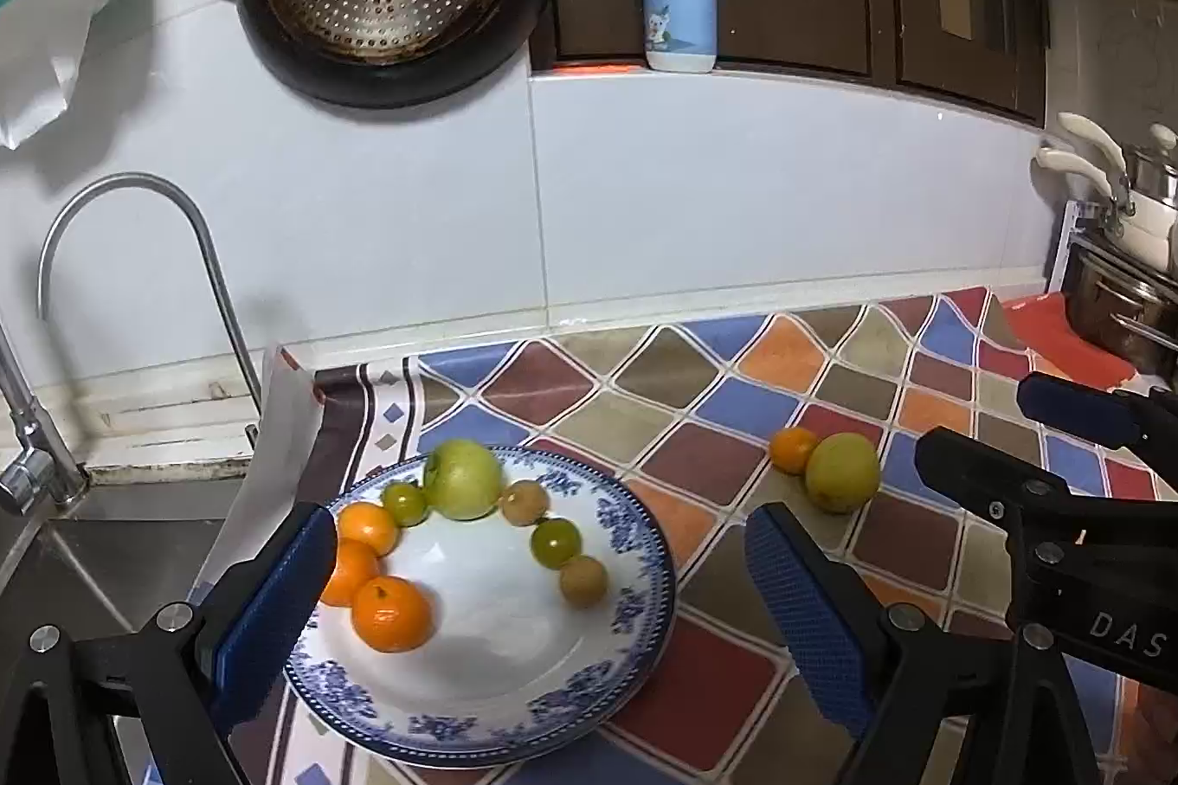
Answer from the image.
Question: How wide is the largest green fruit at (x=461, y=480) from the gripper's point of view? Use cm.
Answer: 5 cm

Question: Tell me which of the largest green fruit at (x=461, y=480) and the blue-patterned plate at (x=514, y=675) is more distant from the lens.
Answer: The farther one is the largest green fruit.

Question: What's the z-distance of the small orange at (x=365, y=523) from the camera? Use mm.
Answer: 283 mm from the camera.

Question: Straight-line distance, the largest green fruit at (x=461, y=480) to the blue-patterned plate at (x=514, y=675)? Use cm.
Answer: Best guess: 11 cm.

